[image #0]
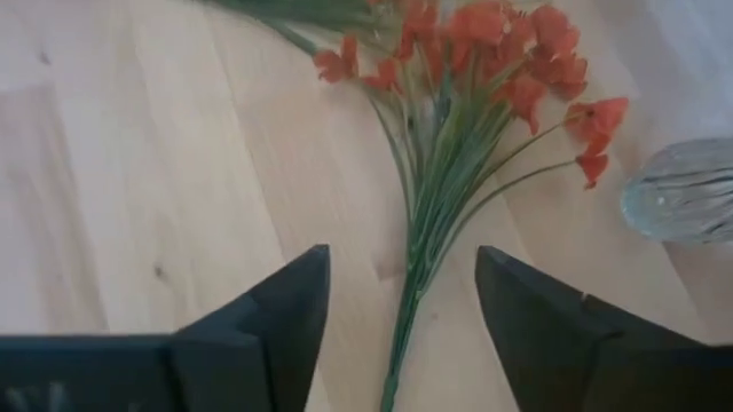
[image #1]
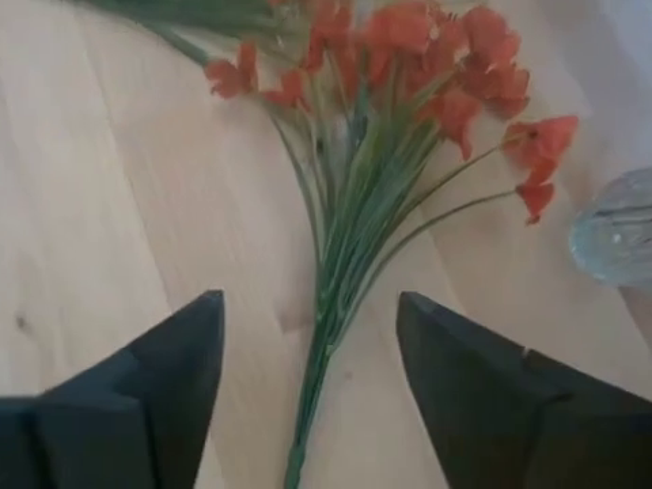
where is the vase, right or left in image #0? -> right
